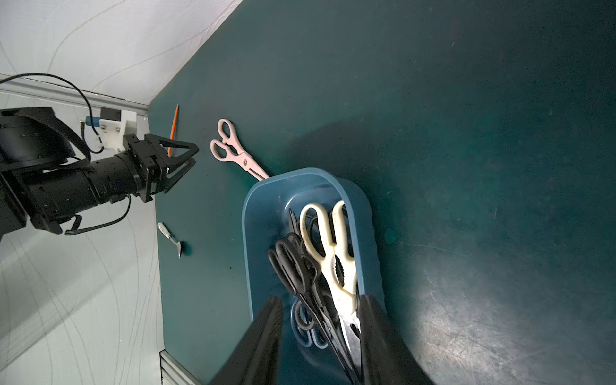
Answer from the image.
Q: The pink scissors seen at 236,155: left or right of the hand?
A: Left!
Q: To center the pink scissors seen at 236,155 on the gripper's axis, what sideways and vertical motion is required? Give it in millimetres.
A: To center the pink scissors seen at 236,155 on the tool axis, the gripper moves 137 mm to the left and 35 mm down.
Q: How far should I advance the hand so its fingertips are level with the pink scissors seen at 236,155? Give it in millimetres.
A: It's 309 mm.
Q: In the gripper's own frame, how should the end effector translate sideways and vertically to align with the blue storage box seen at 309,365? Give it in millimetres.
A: Move the gripper 4 mm to the left and 230 mm down.
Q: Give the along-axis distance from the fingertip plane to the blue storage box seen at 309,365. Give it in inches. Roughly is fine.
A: About 4 in.
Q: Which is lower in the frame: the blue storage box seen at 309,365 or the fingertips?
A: The blue storage box seen at 309,365 is lower in the frame.
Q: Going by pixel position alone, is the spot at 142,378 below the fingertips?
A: Yes.
